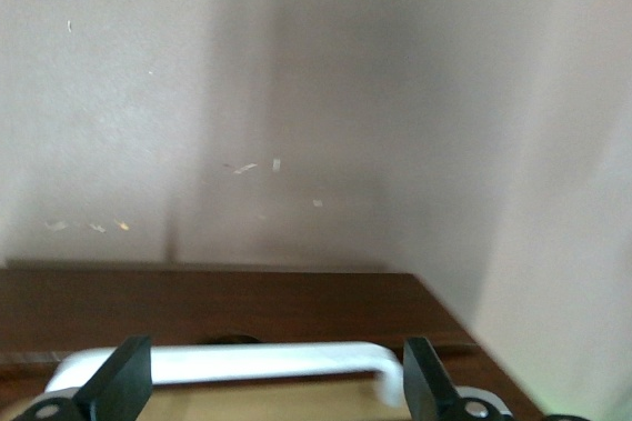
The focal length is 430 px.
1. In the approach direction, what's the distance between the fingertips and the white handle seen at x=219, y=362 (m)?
Still 0.034 m.
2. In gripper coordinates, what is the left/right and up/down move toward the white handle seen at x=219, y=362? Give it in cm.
It's 3.0 cm to the left and 2.4 cm down.
